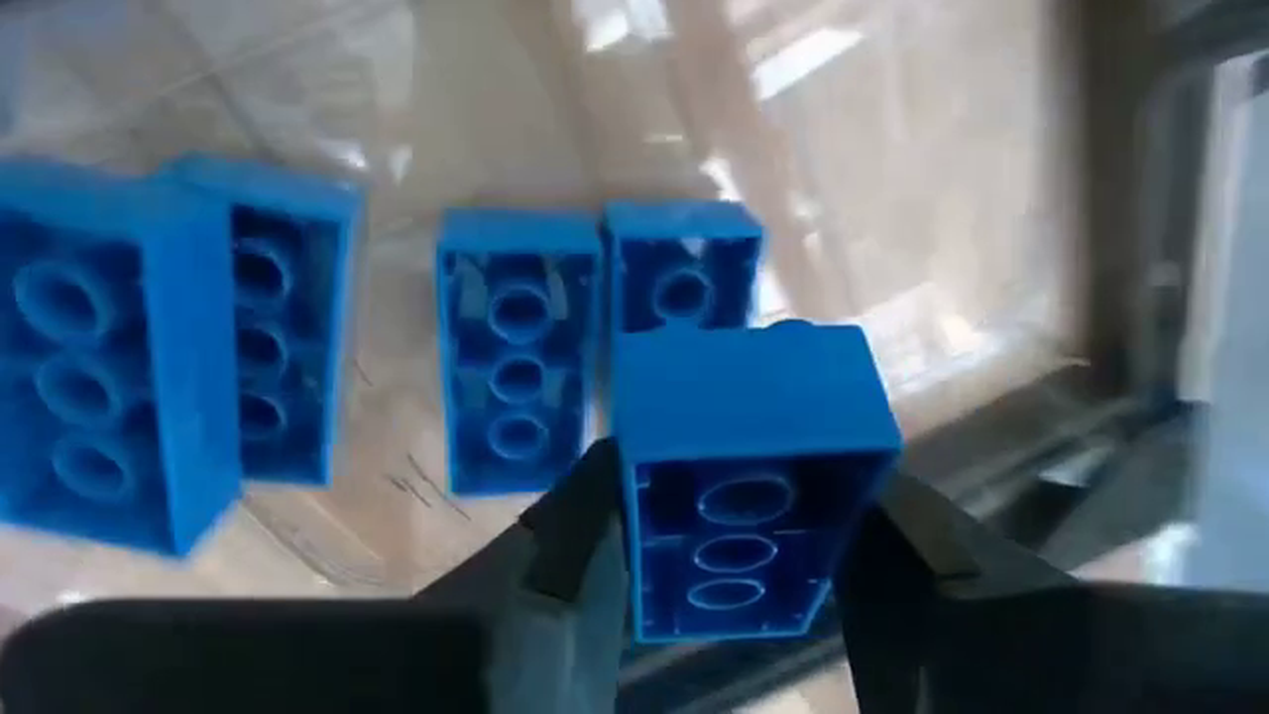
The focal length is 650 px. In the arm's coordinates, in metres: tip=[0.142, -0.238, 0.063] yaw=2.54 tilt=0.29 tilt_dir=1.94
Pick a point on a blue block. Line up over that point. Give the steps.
Blue block: at (744, 476)
Going straight down, the gripper lands at: (706, 467)
Gap right in the picture ~ -0.005 m, ignoring height (the point only appears right of the landing spot because of the viewpoint)
Gap up in the picture ~ 0.021 m
Picture right, in the arm's axes = (cos(yaw), sin(yaw)) = (cos(2.54), sin(2.54)) = (-0.824, 0.566)
Picture up, in the arm's axes = (-sin(yaw), cos(yaw)) = (-0.566, -0.824)
Move = gap right * picture right + gap up * picture up = -0.005 * (-0.824, 0.566) + 0.021 * (-0.566, -0.824) = (-0.008, -0.020) m
New position = tip + move = (0.142, -0.238) + (-0.008, -0.020) = (0.134, -0.258) m
Length of the move = sqrt((-0.008)**2 + (-0.020)**2) = 0.022 m
Already lined up (within 0.02 m)? 0.022 >= 0.02, so no
